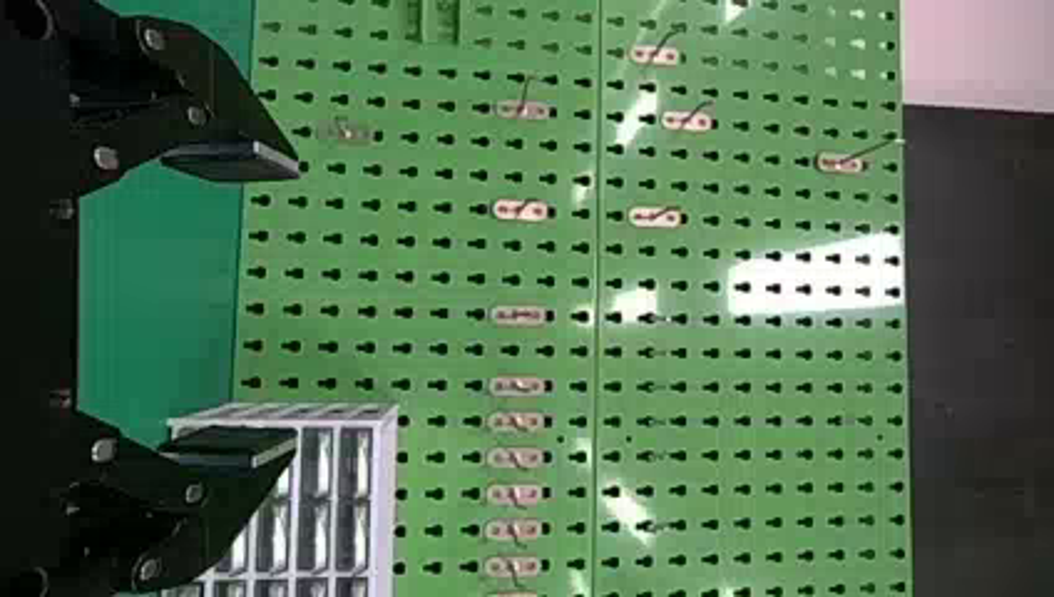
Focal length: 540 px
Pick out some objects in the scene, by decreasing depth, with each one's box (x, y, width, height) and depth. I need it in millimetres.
1. green metal pegboard: [236, 0, 674, 597], 804 mm
2. white plastic drawer cabinet: [164, 403, 234, 194], 572 mm

